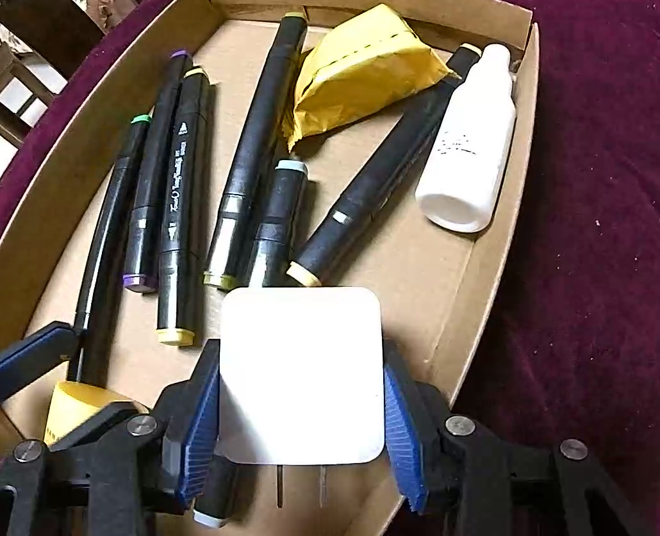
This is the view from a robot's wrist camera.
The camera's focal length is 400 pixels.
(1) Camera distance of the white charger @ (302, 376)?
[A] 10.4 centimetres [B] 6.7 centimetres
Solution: A
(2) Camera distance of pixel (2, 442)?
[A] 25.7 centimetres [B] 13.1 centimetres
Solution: B
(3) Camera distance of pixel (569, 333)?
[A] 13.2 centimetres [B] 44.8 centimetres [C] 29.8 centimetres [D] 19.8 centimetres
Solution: A
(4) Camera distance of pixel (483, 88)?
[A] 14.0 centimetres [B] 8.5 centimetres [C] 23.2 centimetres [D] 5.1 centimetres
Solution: A
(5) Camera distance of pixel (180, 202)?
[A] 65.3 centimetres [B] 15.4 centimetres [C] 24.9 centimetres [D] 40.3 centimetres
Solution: B
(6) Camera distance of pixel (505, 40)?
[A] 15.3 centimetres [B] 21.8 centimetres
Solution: A
